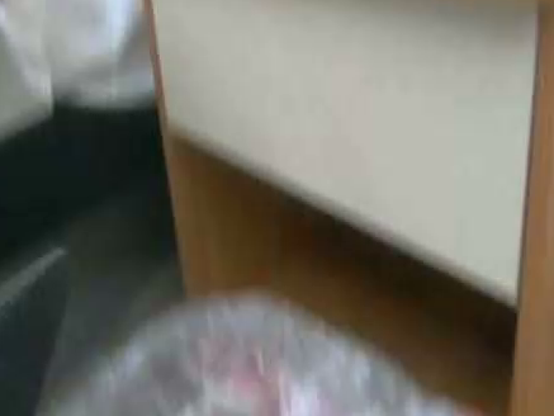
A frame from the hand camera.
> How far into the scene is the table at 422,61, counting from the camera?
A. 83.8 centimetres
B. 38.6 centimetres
B
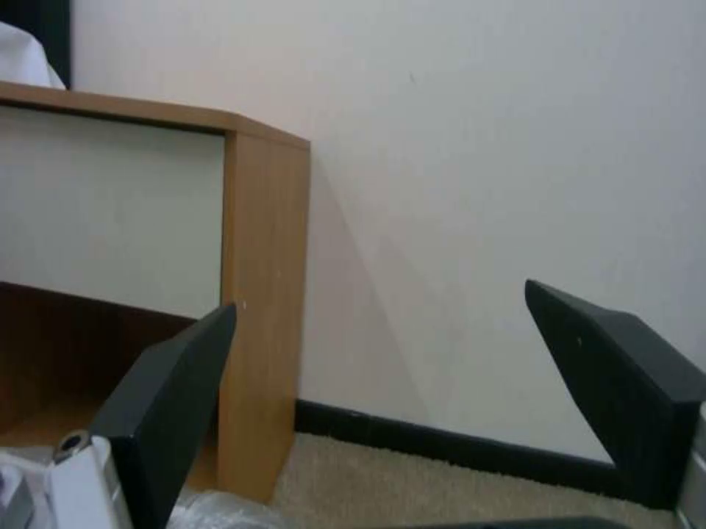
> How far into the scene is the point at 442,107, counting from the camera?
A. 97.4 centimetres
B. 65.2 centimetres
B
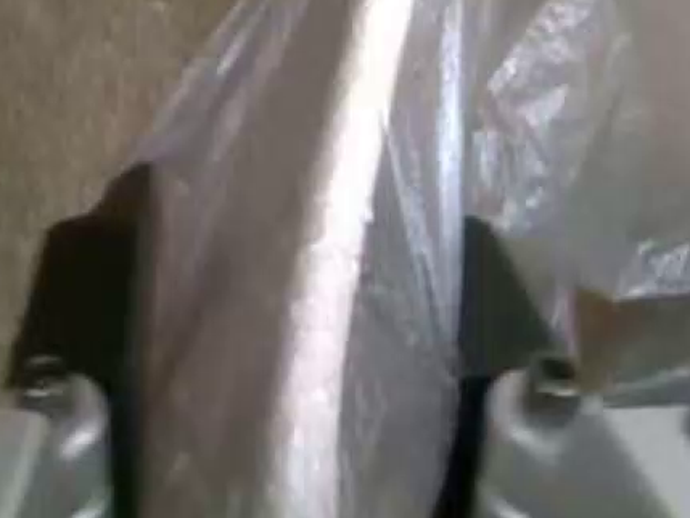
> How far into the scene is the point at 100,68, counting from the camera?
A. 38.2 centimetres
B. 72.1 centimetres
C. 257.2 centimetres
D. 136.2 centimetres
A
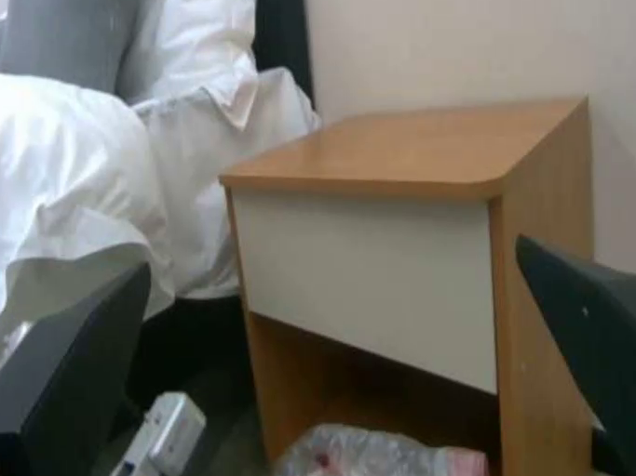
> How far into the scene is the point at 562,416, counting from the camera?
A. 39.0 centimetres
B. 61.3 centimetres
B
